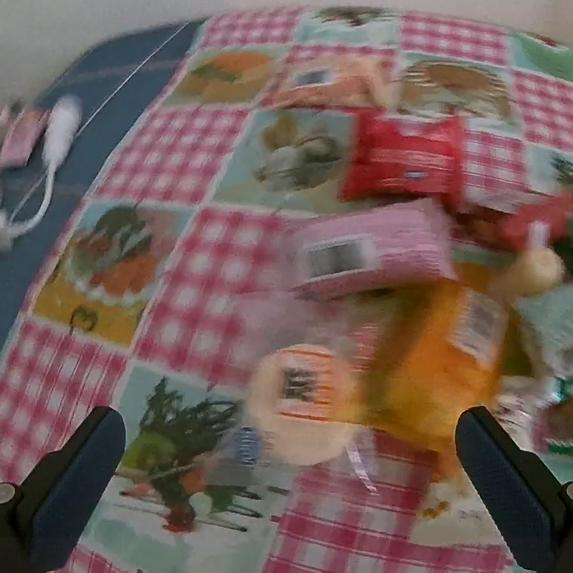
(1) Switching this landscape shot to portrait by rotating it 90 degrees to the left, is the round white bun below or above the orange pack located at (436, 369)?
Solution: below
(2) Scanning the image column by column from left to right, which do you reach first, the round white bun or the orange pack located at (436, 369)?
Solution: the round white bun
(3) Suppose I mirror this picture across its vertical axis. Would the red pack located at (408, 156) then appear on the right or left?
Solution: left
